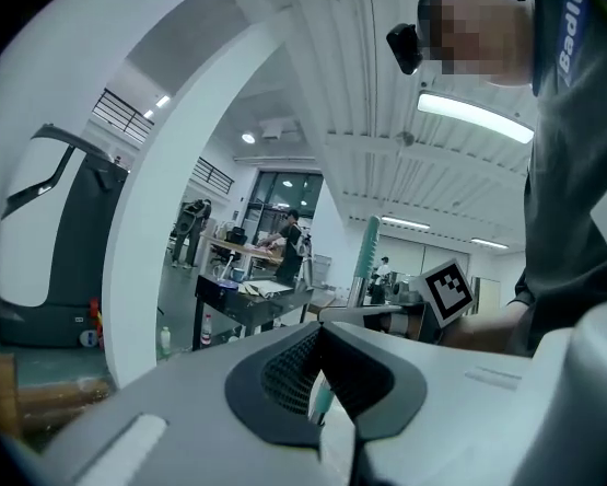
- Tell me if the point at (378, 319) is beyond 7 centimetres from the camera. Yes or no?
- yes
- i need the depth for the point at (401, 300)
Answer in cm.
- The point at (401, 300) sits about 18.5 centimetres away.
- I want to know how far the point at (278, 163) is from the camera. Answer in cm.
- Approximately 659.3 centimetres.
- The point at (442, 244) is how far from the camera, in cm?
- Looks like 428.6 centimetres.
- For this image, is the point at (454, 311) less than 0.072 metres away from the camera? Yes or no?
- no
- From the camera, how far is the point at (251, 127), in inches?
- It's roughly 215.9 inches from the lens.
